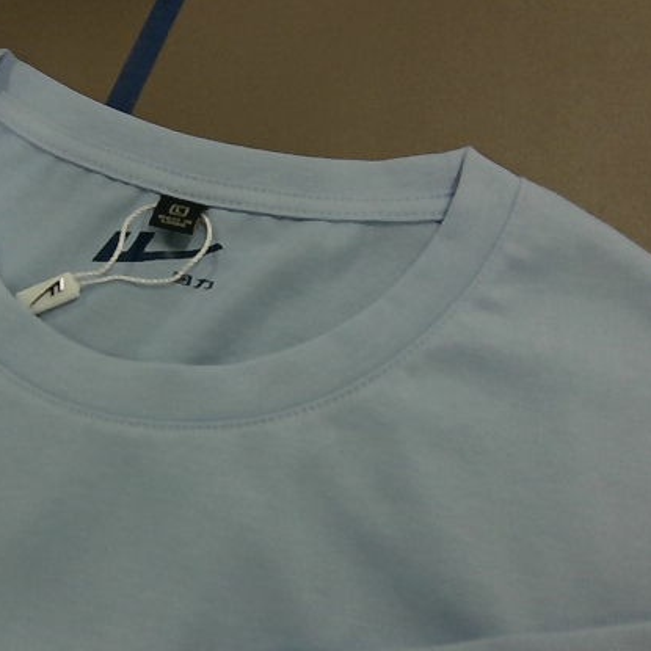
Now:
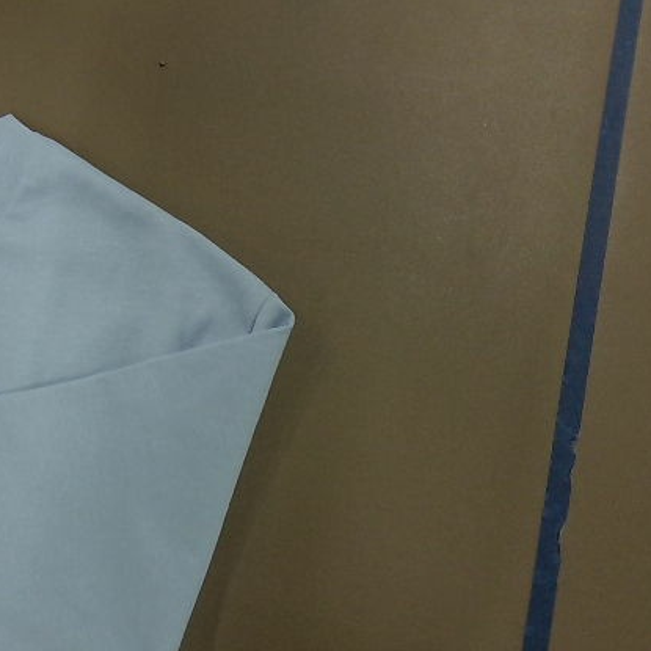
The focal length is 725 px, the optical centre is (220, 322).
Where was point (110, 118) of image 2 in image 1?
[638, 171]
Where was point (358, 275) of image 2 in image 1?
out of view
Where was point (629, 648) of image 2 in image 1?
out of view
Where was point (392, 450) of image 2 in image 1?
out of view
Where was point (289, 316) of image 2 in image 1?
out of view
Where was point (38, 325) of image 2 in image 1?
[557, 502]
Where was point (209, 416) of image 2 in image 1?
out of view
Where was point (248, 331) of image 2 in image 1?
out of view
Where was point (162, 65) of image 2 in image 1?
out of view
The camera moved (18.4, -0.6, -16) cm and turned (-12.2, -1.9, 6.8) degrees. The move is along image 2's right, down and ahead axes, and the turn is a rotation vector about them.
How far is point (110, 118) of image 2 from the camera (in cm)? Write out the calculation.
Same point in image 1: (638, 171)
Lens distortion: small
Corrected for the turn = (638, 171) rotated by (12.2, 1.9, -6.8) degrees = (673, -62)
Parallax in x = 673 - 110 = 563 px
Pixels from centre = 673 - 220 = 453 px
Depth = (focal length * move right - pixels from centre * move ahead) / parallax = (725 * 18.4 - 453 * (-16)) / 563 = (13340 - (-7248)) / 563 = 20588 / 563 = 36.6 cm
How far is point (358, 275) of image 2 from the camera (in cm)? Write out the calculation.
Same point in image 1: out of view, so can't triangulate
Depth by eye: about 33.6 cm
